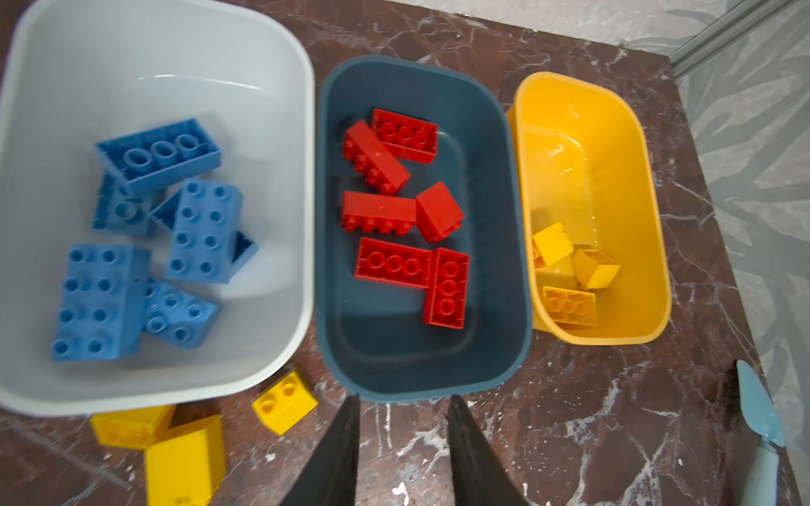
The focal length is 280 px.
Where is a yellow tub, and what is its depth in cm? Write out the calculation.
Location: (613, 339)
Endpoints: (574, 78), (606, 345)
Apparent size = √((606 - 574)² + (345 - 78)²) = 269 px
Actual size ≈ 24.8 cm
Depth = focal length × actual size / apparent size = 280 × 24.8 / 269 = 25.8 cm
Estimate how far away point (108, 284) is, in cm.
16.8
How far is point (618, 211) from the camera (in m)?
0.323
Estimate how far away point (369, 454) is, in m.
0.232
